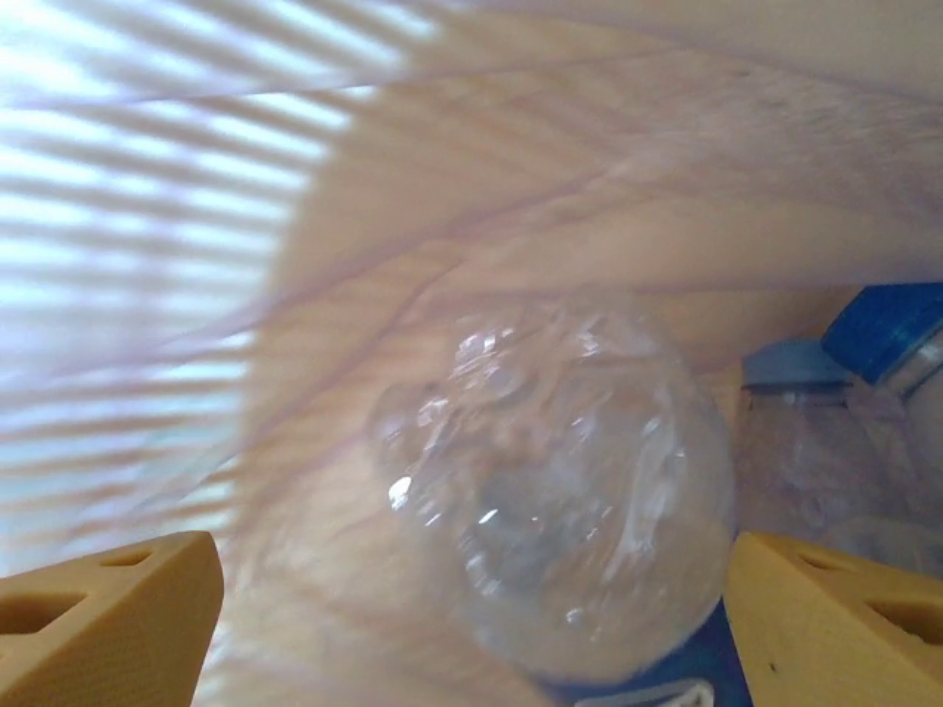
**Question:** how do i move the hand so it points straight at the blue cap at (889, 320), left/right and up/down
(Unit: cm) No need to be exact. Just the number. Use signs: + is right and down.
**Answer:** +11, -1

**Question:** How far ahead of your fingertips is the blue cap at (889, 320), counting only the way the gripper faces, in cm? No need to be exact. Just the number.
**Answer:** 7

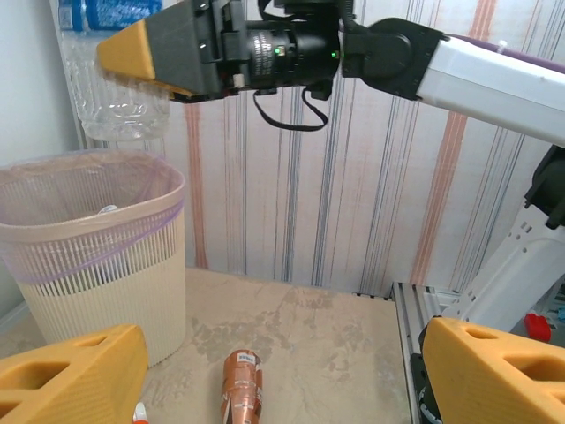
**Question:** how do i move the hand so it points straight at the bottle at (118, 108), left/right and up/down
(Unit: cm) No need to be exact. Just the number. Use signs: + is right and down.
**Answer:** -12, -3

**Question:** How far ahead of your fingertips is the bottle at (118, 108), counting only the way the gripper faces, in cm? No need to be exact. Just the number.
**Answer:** 19

